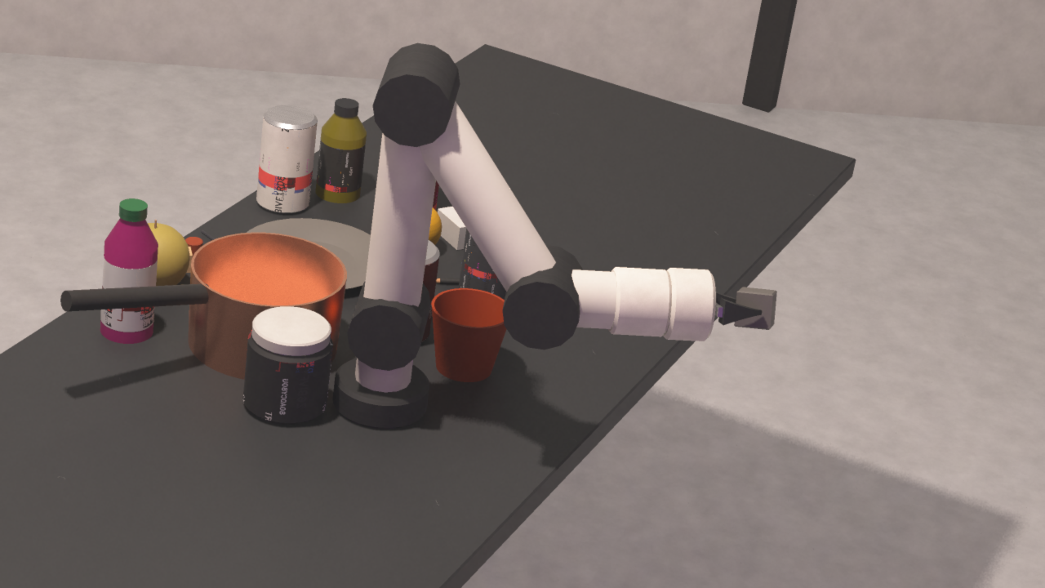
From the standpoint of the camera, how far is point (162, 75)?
5.316m

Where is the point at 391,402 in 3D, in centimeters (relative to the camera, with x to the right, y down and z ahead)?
(-13.8, 11.4, 240.7)

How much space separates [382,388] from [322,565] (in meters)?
0.280

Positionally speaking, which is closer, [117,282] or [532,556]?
[117,282]

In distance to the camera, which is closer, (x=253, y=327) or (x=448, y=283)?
(x=253, y=327)

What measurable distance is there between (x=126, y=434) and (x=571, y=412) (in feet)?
1.589

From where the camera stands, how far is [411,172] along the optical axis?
2.300 metres

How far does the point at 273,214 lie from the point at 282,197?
0.027 metres

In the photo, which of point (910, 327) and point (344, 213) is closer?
point (344, 213)

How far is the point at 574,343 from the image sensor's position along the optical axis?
263.9 centimetres

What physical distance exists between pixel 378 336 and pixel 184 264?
1.085 ft

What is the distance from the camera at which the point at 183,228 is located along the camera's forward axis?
466.4 centimetres

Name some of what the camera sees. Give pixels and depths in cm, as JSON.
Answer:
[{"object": "cup", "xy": [467, 333], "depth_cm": 248.8}]

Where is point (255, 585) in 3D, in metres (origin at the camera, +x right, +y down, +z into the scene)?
(-0.250, 0.273, 2.152)

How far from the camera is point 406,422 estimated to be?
7.958 ft

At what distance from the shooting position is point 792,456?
4.188 metres

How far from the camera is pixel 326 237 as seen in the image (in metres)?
2.774

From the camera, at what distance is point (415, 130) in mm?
2264
